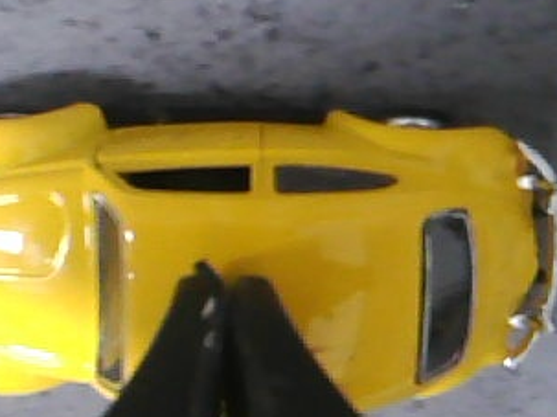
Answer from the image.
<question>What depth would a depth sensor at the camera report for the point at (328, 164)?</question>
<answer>134 millimetres</answer>
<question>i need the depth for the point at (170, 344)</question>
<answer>97 millimetres</answer>
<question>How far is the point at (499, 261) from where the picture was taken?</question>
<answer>141 millimetres</answer>
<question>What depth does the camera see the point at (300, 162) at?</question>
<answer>133 millimetres</answer>
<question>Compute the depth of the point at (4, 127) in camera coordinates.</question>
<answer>138 millimetres</answer>
